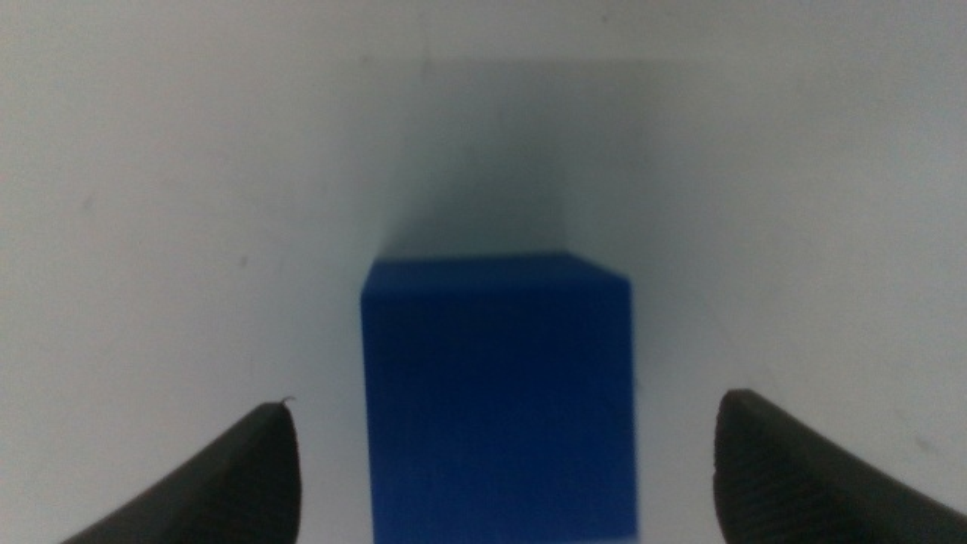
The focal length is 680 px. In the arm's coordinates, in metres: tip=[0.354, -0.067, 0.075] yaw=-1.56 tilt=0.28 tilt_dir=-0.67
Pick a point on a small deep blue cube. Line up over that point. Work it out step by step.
Small deep blue cube: pixel (499, 331)
Going straight down, the gripper lands at: (489, 419)
Error right in the picture ≈ 0.003 m
Error up in the picture ≈ 0.018 m
Picture right, in the arm's axes = (cos(yaw), sin(yaw)) = (cos(-1.56), sin(-1.56)) = (0.011, -1.000)
Picture up, in the arm's axes = (-sin(yaw), cos(yaw)) = (1.000, 0.011)
Move = error right × picture right + error up × picture up = 0.003 × (0.011, -1.000) + 0.018 × (1.000, 0.011) = (0.018, -0.003) m
New position = tip + move = (0.354, -0.067) + (0.018, -0.003) = (0.372, -0.070) m
Distance to move = √(0.018² + (-0.003)²) = 0.018 m
Lined up before the move (within 0.02 m)? 0.018 < 0.02, so yes
